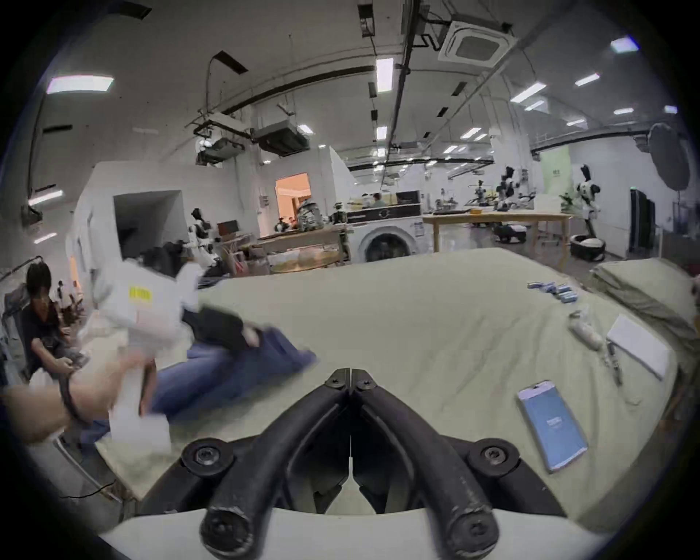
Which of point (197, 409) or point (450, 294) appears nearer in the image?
point (197, 409)

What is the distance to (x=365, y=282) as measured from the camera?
0.812 meters

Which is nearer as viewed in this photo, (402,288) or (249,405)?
(249,405)

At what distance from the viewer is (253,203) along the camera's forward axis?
5.581 m

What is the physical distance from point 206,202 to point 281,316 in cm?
574.7

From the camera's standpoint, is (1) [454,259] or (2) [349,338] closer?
(2) [349,338]

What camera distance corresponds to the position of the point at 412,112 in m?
6.719

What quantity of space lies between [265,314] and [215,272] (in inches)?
138.27

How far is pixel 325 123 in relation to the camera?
7.120 meters

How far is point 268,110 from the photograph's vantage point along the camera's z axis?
17.154 feet

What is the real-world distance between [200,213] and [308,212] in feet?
9.682

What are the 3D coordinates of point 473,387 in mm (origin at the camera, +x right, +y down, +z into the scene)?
(196, 171, 264)

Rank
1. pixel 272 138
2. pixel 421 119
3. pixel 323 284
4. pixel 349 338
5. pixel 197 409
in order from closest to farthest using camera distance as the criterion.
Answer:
pixel 197 409 → pixel 349 338 → pixel 323 284 → pixel 272 138 → pixel 421 119

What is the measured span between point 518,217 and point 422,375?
1.774m

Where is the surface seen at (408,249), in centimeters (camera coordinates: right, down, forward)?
(45.0, -23.2, 154.4)

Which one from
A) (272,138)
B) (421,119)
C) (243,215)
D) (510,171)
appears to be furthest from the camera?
(421,119)

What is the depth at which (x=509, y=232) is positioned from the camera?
10.360 feet

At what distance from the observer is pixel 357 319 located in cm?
54.2

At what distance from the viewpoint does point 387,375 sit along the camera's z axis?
1.109ft

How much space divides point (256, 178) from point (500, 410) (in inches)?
278.24

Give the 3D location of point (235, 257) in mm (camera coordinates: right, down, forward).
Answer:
(-2566, -514, 4190)

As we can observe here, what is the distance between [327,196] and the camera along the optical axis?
606.8 cm

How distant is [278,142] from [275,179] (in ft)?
4.909
